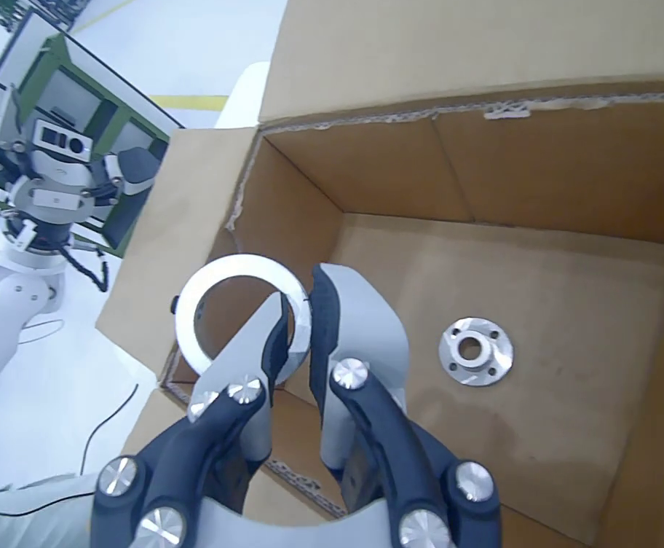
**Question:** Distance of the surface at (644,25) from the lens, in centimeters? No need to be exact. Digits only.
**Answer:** 15

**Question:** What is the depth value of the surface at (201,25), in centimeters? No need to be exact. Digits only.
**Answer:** 262

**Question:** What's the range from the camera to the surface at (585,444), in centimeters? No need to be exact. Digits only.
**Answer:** 24

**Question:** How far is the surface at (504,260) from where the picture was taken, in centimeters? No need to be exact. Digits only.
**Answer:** 31

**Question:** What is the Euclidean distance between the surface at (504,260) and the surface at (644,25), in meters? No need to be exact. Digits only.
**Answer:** 0.19

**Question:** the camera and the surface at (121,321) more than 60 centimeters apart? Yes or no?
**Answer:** No.

